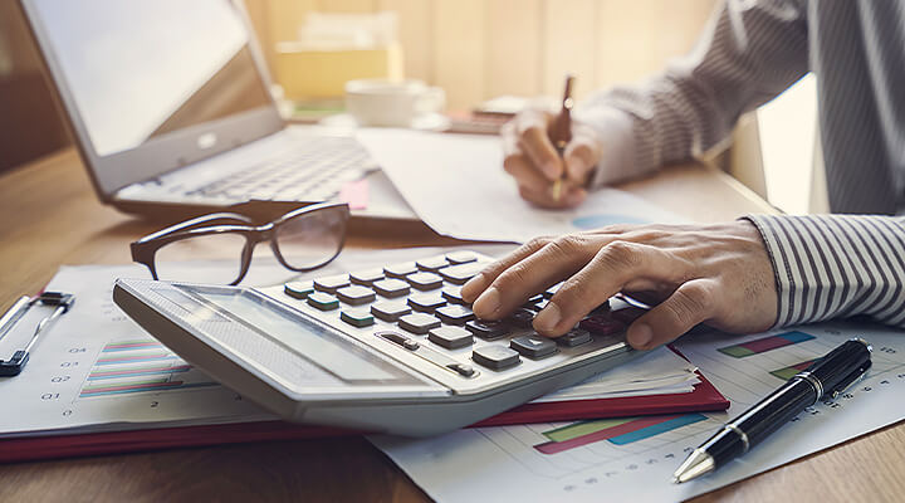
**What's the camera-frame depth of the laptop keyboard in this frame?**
71.7 centimetres

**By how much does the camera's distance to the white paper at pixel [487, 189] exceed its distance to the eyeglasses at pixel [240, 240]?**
17.5 centimetres

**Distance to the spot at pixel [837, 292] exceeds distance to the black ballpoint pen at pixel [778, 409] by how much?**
7.2 centimetres

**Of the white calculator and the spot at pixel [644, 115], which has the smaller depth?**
the white calculator

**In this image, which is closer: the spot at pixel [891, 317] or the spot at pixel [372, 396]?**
the spot at pixel [372, 396]

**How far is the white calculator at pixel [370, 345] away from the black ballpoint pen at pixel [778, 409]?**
16.2 centimetres

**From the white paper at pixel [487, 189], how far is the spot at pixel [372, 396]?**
34.7 centimetres

